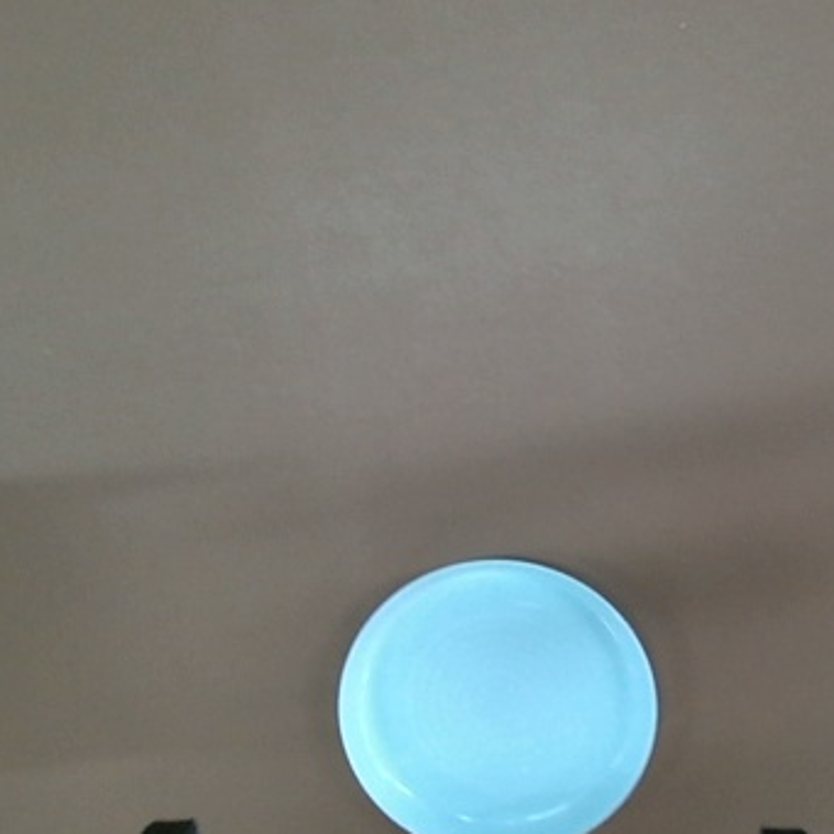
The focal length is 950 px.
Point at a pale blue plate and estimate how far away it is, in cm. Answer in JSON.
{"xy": [500, 705], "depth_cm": 56.7}
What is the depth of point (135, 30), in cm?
49.2
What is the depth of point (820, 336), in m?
0.526
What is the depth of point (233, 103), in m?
0.500
